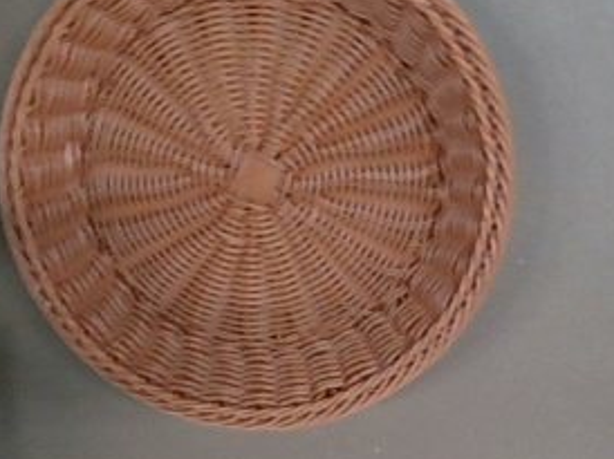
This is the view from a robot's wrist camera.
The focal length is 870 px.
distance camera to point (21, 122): 50 centimetres
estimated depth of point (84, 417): 59 centimetres
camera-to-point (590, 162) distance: 54 centimetres
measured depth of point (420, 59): 51 centimetres
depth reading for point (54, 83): 50 centimetres
